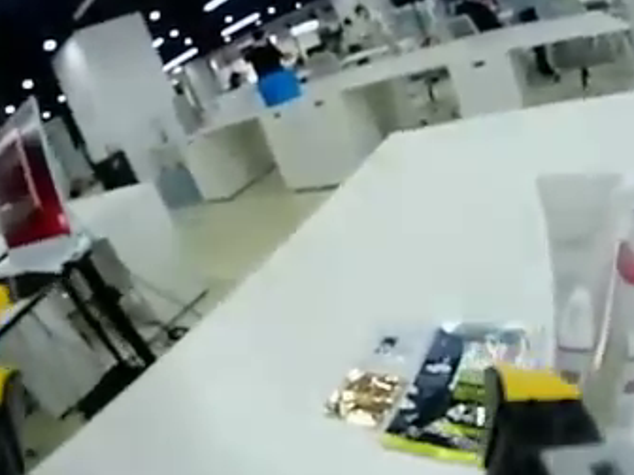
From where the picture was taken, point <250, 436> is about 36.6 cm away.
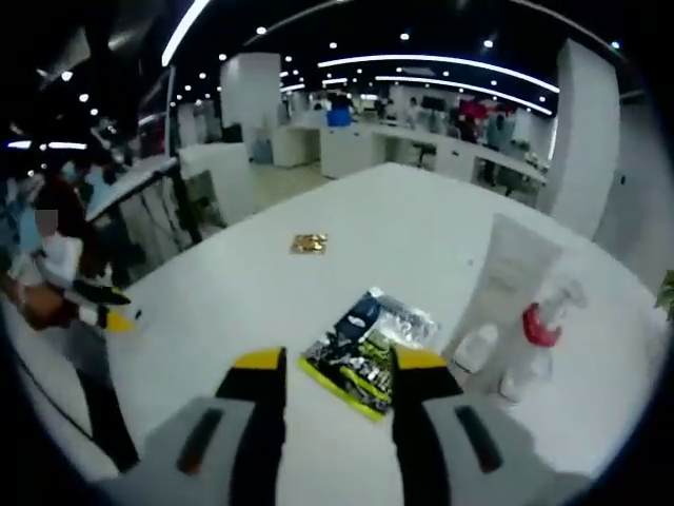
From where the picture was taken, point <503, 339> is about 12.2 cm away.
